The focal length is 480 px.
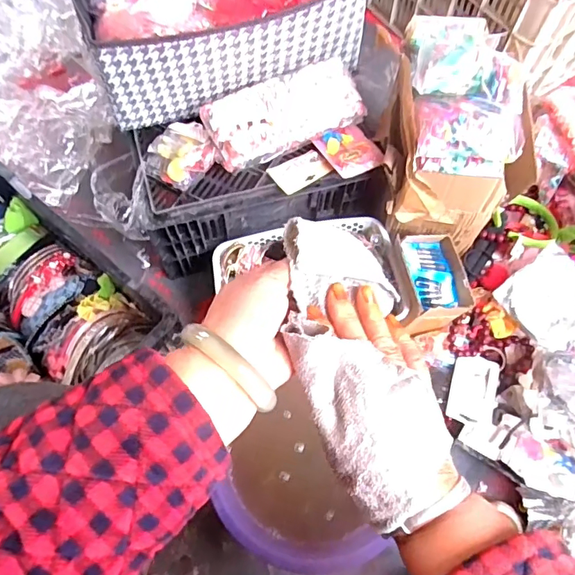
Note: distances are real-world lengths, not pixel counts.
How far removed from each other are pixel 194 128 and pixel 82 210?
0.32m

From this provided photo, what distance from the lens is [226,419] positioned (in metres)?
0.30

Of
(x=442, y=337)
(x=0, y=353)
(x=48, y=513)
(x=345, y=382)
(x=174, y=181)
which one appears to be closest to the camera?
(x=48, y=513)

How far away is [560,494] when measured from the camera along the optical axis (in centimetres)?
65.2

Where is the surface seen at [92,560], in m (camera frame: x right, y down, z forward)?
(-0.098, 0.137, 0.239)

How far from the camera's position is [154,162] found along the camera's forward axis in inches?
29.17

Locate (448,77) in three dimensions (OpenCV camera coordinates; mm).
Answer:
(216, -282, 640)

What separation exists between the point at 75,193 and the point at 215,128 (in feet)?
1.22

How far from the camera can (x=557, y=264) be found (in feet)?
2.69

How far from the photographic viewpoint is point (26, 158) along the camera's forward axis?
932 mm

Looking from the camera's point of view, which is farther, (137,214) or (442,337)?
(442,337)

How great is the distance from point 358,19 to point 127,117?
379 millimetres

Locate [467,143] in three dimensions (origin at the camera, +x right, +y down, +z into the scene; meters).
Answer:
(0.243, -0.195, 0.643)

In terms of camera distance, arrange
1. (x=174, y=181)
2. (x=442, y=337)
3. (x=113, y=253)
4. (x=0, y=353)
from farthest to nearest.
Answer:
(x=113, y=253)
(x=442, y=337)
(x=174, y=181)
(x=0, y=353)

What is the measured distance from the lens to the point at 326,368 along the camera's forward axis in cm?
30.2

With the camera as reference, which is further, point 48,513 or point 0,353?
point 0,353

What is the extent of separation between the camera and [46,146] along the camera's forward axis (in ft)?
3.07

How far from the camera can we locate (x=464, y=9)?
3.130ft

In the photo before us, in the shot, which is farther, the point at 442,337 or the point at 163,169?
the point at 442,337

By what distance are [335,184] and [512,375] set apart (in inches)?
17.06

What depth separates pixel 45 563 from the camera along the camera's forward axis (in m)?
0.23

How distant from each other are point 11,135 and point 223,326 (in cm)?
84.6

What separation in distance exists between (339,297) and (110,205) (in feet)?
2.08
